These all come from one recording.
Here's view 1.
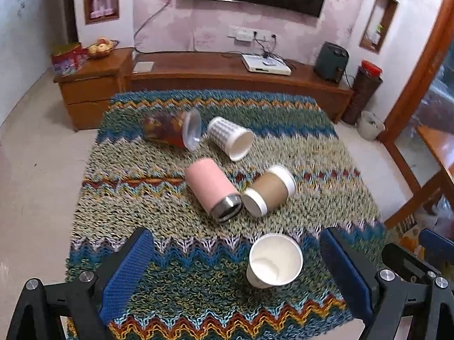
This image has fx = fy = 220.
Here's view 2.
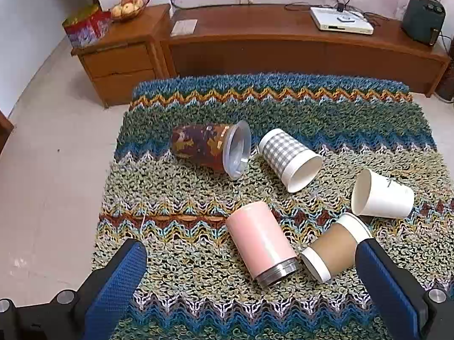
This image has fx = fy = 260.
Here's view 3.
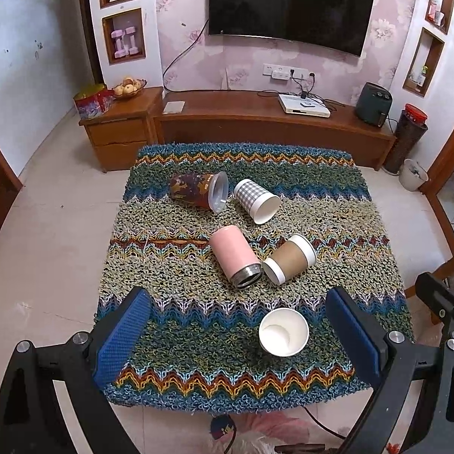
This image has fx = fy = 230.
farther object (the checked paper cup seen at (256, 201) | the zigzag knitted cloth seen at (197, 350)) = the checked paper cup
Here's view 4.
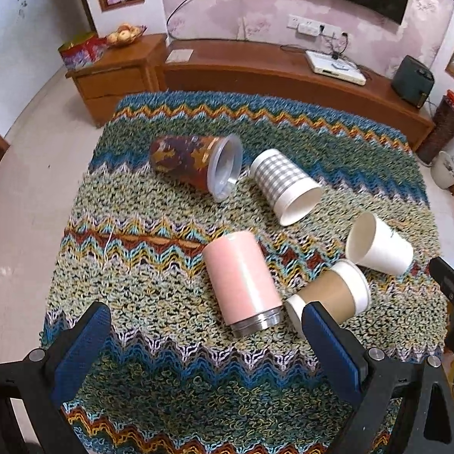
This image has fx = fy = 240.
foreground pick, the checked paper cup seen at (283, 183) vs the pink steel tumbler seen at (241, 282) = the pink steel tumbler
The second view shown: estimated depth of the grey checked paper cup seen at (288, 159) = 35.7 centimetres
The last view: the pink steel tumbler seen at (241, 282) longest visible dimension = 10.0 centimetres
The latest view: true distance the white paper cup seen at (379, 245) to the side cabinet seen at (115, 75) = 125.2 centimetres
